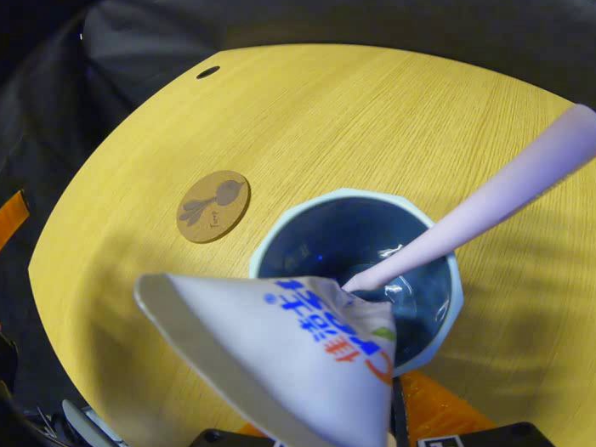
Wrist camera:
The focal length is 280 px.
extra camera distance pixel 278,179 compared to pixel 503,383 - 0.140 metres
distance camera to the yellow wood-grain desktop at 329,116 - 0.274 metres
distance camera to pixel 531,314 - 0.123 metres
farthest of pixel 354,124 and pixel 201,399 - Pixel 354,124
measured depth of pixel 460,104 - 0.239 metres
